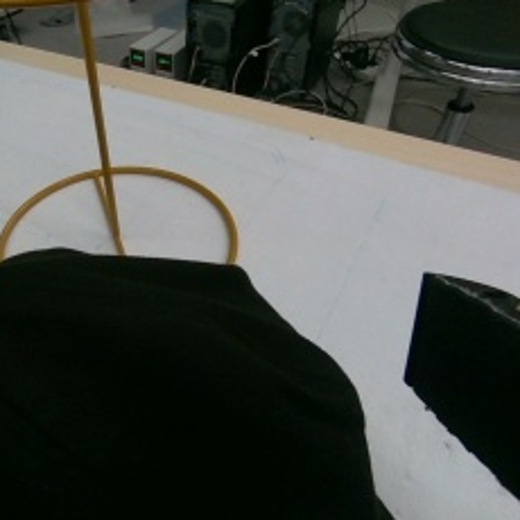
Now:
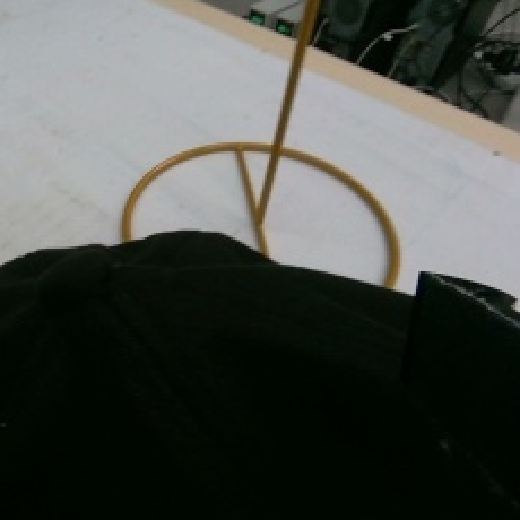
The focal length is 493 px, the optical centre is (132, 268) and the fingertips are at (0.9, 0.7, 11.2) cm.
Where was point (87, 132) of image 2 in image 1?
out of view
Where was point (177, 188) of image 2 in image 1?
[44, 220]
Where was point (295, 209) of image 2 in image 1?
[148, 217]
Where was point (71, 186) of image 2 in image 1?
out of view
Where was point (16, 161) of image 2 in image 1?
out of view
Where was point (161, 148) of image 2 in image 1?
[27, 188]
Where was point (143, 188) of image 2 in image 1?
[13, 226]
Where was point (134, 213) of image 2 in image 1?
[6, 249]
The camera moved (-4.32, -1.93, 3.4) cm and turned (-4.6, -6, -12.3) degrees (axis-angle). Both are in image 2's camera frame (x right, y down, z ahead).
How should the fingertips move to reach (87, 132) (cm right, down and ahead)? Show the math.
Same point in image 1: out of view, so can't triangulate
Depth by eye ≈ 35.7 cm
Right of the camera = (x - centre x) * depth / focal length = (87 - 132) * 35.7 / 493 = -3.3 cm
Down from the camera = (y - centre y) * depth / focal length = (132 - 268) * 35.7 / 493 = -9.8 cm
Offset = (right, down, depth) - fingertips = (-3.3, -9.8, 35.7) - (0.9, 0.7, 11.2) = (-4.2, -10.5, 24.5) cm
Is that point where the fingertips would close? no
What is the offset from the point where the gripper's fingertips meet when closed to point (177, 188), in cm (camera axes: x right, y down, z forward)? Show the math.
Same point in image 1: (44, 220)
Lens distortion: small
Corrected for the turn = (44, 220) rotated by (4.6, 6, 12.3) degrees = (112, 168)
Shift in x = 112 - 177 = -65 px
Pixels from centre = 112 - 132 = -20 px
Depth = (focal length * move right - pixels from centre * move ahead) / shift = (493 * (-4.32) - (-20) * 3.4) / (-65) = (-2129.76 - (-68)) / (-65) = -2061.76 / (-65) = 31.7 cm
Right of the camera = (x - centre x) * depth / focal length = (177 - 132) * 31.7 / 493 = 2.9 cm
Down from the camera = (y - centre y) * depth / focal length = (188 - 268) * 31.7 / 493 = -5.1 cm
Offset = (right, down, depth) - fingertips = (2.9, -5.1, 31.7) - (0.9, 0.7, 11.2) = (2.0, -5.8, 20.5) cm
Is that point where the fingertips would close? no
